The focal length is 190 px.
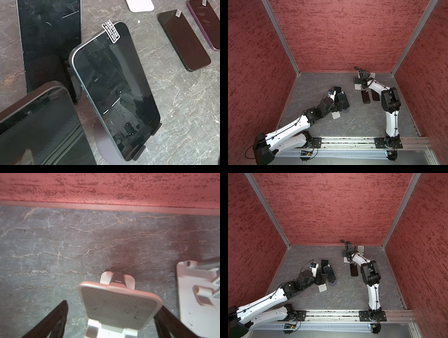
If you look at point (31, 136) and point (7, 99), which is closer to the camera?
point (31, 136)

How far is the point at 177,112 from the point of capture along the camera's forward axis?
1.135 feet

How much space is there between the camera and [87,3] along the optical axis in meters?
0.396

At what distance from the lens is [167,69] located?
37.6 cm

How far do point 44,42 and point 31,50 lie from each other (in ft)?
0.057

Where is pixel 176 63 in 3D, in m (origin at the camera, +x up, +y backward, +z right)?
(0.038, -0.387, 0.143)

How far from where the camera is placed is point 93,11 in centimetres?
39.2

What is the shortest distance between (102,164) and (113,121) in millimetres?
109

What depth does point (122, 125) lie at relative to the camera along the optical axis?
219 millimetres

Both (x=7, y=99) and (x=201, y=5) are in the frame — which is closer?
(x=7, y=99)

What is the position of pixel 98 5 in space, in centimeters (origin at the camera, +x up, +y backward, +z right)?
(16.0, -40.0, -2.6)

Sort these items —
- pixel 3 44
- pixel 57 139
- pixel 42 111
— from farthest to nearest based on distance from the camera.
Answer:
pixel 3 44 → pixel 57 139 → pixel 42 111

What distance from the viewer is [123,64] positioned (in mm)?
201

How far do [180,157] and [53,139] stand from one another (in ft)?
0.775

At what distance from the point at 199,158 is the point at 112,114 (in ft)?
0.680

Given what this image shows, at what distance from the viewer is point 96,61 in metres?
0.182

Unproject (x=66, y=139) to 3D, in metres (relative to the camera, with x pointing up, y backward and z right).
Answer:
(-0.043, -0.170, -0.036)

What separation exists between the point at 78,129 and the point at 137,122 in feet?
0.279

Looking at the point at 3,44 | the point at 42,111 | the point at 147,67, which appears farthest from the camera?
the point at 147,67

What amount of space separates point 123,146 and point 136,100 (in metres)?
0.050

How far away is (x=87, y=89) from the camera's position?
7.20 inches

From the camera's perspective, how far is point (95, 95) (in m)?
0.190

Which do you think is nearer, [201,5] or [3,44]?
[3,44]
